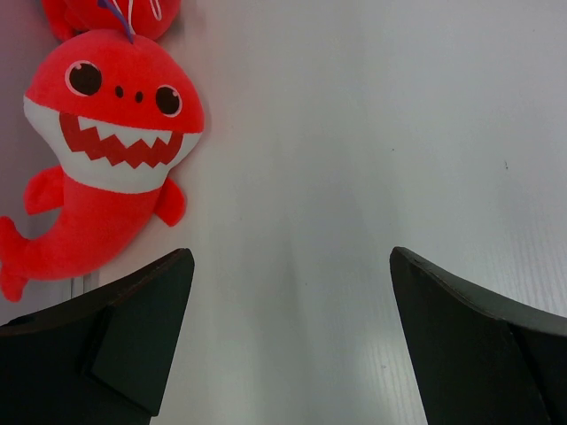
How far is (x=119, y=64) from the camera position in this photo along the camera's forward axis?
23.6cm

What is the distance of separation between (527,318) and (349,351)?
0.198 m

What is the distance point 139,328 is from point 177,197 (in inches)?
8.24

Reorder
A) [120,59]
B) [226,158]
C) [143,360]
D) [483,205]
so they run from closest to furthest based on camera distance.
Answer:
[143,360], [120,59], [483,205], [226,158]

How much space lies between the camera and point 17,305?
0.981 feet

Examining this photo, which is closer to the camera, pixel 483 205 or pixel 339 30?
pixel 483 205

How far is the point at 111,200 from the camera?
0.840 ft

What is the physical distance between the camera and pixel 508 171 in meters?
0.260

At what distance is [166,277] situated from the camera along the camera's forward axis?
0.120 meters

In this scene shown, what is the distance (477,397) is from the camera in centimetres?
7.9

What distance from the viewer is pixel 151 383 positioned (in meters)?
0.108

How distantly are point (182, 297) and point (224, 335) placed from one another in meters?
0.151

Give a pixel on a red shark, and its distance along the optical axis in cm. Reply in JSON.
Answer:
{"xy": [106, 150], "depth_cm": 23.9}

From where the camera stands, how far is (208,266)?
0.942ft

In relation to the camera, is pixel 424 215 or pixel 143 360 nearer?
pixel 143 360

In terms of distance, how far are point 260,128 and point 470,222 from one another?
18.6cm

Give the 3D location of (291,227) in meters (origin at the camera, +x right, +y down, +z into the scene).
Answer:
(0.003, 0.012, 0.281)

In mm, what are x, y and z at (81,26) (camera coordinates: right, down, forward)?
(-208, -189, 345)
